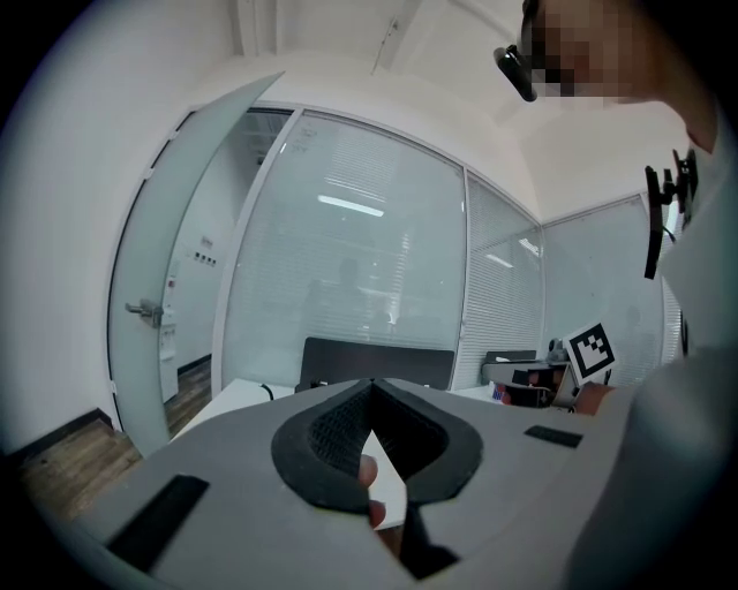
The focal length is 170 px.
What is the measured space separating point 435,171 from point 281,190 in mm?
991

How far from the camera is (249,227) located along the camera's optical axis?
2.280 ft

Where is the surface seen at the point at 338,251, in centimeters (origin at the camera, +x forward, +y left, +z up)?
(80.1, 15.1, 20.1)

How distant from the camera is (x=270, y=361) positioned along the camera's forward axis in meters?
0.693

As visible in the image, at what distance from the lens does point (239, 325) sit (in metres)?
0.664

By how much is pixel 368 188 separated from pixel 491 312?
3.758 ft

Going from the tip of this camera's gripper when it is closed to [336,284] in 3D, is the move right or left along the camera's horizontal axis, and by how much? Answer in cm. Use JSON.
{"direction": "left", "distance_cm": 16.6}

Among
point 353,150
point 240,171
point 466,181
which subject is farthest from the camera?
point 240,171

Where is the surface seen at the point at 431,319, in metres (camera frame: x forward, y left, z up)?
(0.923, -0.338, -0.141)

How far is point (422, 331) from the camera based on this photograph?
90.1cm

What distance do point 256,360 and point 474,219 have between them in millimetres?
1579

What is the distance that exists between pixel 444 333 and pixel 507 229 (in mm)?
1130

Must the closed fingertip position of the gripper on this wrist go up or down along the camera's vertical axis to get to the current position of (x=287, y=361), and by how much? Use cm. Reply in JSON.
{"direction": "down", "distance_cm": 25.0}

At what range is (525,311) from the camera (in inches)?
48.18

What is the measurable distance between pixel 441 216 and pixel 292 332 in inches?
41.76

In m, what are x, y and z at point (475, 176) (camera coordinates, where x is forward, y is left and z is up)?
(1.152, -0.872, 0.977)

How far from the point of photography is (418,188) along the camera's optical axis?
3.133ft

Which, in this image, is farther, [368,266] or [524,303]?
[524,303]

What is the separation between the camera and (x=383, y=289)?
0.851m

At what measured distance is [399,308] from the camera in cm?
87.0

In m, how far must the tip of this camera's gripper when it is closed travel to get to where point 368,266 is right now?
0.751

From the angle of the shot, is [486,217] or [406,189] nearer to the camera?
[406,189]

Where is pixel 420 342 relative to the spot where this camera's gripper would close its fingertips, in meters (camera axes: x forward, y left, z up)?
(0.786, -0.259, -0.208)

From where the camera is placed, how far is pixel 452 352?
91.3 centimetres

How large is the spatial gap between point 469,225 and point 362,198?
2.483 ft

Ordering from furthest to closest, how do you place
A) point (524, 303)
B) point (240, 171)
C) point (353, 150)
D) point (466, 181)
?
point (240, 171) → point (524, 303) → point (466, 181) → point (353, 150)

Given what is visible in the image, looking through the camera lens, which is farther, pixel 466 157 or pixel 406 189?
pixel 466 157
